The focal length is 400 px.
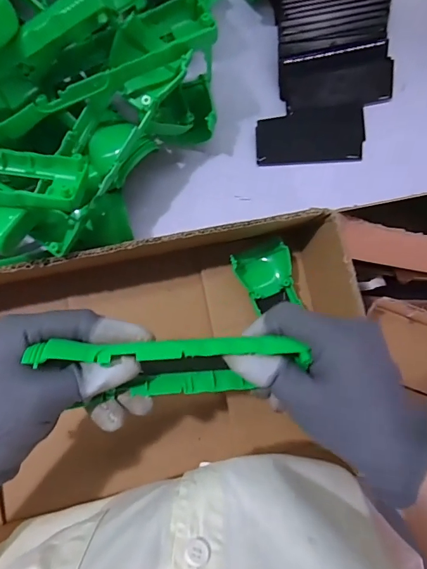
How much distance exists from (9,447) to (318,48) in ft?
1.16

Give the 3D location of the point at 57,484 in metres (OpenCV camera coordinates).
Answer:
(-0.133, 0.171, 0.341)

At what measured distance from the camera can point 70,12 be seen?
227mm

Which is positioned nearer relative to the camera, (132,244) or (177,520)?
(177,520)

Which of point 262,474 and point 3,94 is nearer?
point 262,474

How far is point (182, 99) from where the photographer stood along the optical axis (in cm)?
30.4

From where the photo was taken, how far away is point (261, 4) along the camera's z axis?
330mm

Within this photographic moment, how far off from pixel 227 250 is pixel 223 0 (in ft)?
0.67

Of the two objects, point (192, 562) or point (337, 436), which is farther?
point (337, 436)

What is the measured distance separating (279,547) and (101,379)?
0.13m

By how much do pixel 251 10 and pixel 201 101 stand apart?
9.3cm

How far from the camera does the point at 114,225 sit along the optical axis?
30.6 cm

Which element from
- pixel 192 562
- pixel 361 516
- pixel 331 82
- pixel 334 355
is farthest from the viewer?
pixel 331 82

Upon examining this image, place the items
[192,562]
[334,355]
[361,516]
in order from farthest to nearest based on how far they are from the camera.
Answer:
[361,516], [334,355], [192,562]

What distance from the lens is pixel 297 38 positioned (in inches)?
12.52

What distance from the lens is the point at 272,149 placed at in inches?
13.16

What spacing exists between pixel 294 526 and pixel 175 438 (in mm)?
174

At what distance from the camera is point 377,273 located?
0.57 metres

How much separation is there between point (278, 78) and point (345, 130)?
0.07 meters

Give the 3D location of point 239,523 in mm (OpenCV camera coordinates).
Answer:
(14, 123, 206)

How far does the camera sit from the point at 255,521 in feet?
0.68

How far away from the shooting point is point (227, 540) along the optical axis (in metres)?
0.20

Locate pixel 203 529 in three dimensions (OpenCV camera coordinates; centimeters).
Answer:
(-0.5, 12.4, 20.1)
